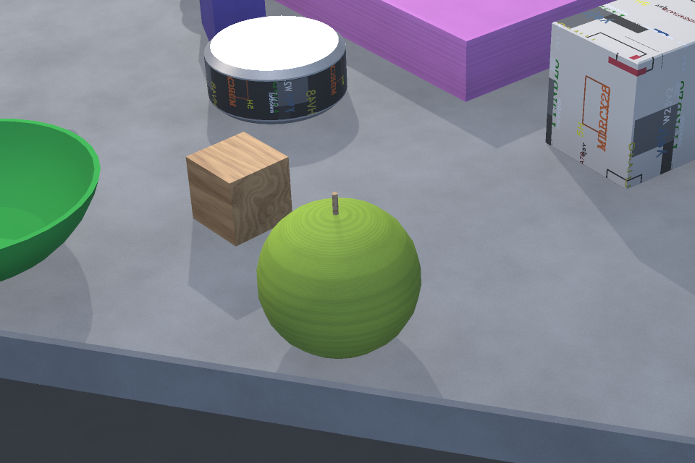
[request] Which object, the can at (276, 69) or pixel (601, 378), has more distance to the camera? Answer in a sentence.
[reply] It would be the can at (276, 69).
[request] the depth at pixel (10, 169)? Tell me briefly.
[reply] Estimated at 697 mm.
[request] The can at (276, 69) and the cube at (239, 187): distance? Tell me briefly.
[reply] Close to 126 mm.
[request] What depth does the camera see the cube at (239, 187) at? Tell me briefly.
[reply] 644 mm or so.
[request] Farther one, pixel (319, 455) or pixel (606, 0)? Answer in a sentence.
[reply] That's pixel (319, 455).
